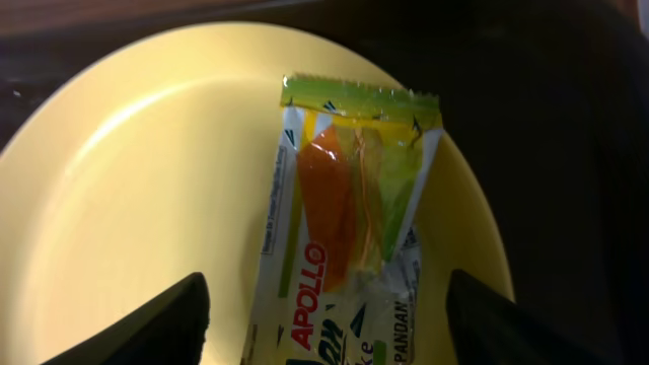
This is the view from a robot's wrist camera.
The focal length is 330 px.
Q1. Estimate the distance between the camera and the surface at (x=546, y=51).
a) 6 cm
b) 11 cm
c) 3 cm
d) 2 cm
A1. b

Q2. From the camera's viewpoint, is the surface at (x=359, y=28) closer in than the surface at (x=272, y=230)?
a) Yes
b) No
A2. b

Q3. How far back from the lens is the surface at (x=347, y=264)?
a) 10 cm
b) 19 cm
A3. a

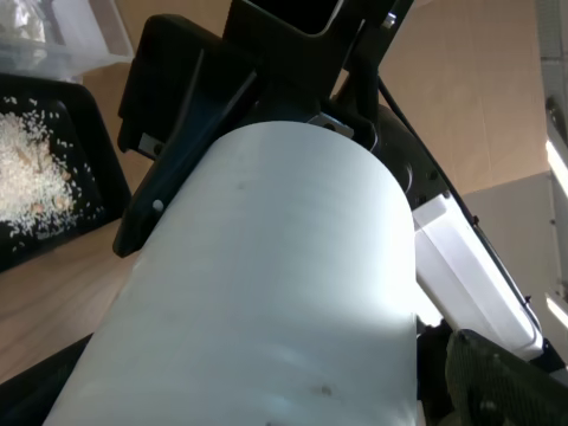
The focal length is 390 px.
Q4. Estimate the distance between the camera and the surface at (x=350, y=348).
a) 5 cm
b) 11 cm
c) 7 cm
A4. c

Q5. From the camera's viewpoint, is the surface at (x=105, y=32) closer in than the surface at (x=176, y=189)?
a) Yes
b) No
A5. b

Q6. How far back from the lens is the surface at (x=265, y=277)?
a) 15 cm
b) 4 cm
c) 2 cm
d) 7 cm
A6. d

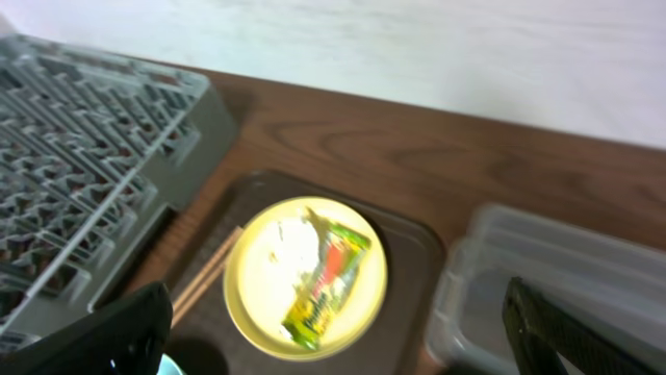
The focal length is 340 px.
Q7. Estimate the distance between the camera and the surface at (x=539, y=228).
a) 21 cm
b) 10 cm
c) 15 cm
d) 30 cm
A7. d

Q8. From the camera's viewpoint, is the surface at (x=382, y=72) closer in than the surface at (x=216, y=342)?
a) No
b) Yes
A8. a

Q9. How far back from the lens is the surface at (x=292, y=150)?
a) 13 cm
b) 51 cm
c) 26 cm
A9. b

